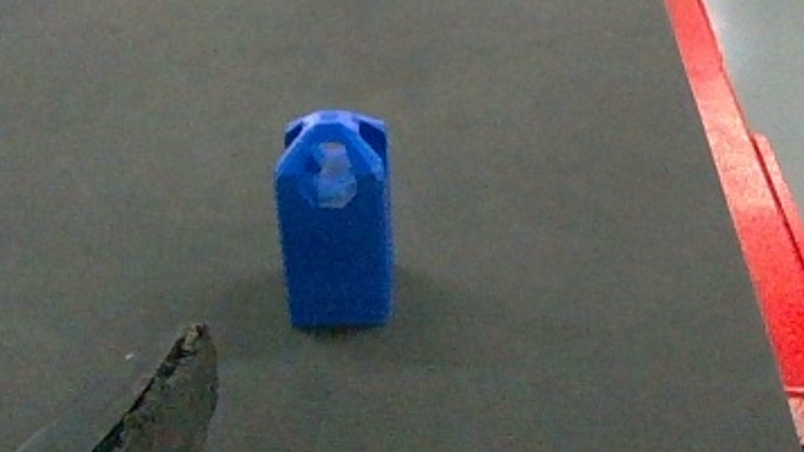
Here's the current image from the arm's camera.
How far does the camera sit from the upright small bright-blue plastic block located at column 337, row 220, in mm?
It's roughly 372 millimetres from the lens.
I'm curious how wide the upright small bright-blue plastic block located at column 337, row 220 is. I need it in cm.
About 4.6 centimetres across.
